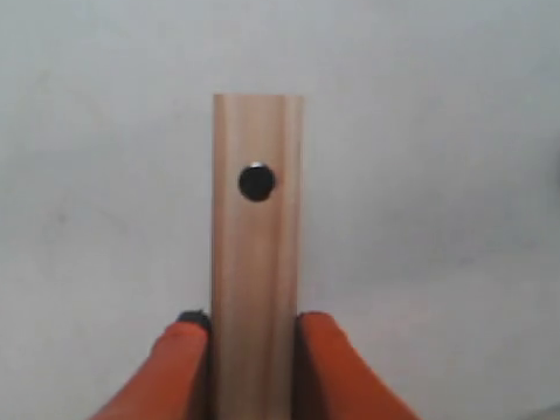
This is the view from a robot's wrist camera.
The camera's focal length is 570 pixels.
Checking: how far is the point at (396,90) from my camera right now? Round it. Approx. 15 cm.
depth of the point at (409,392)
Round it. Approx. 17 cm.
What's the distance between the point at (247,47) and the point at (396,90)? Round it. Approx. 4 cm.
Along the viewing direction, how far away is the point at (469,386)? Round it. Approx. 17 cm.
What's the length of the vector from the point at (159,119) to the point at (469,386)? Round it. Approx. 12 cm.
